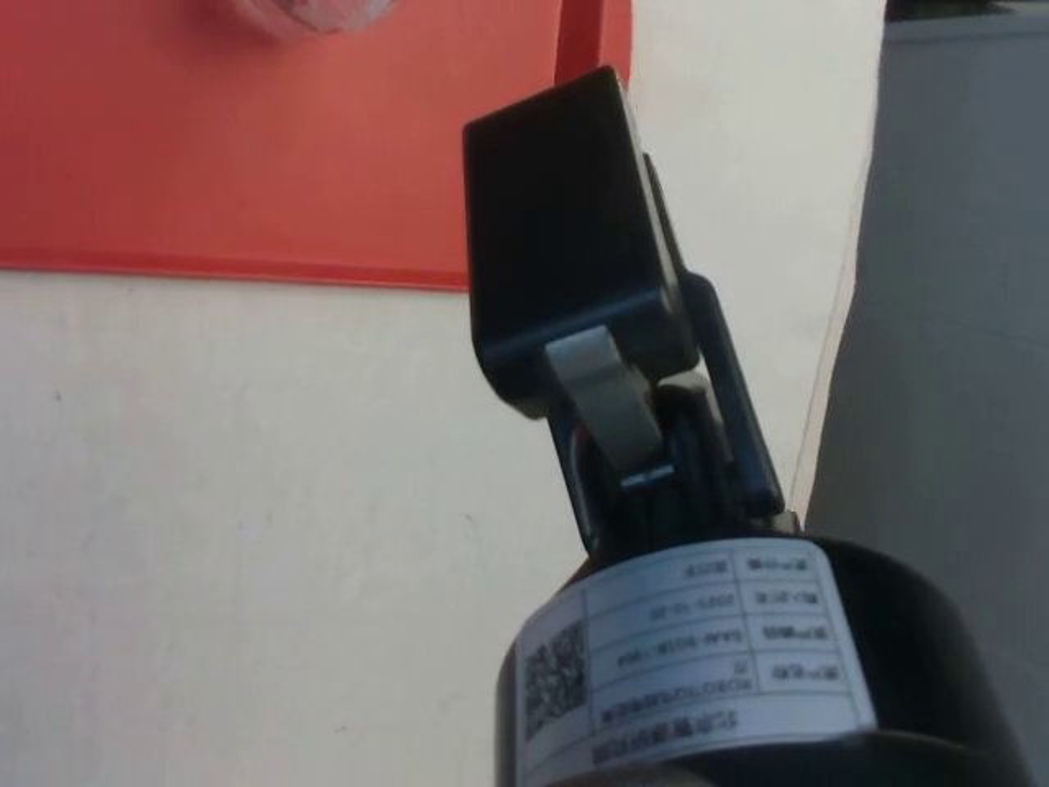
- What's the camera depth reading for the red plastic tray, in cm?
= 51.5
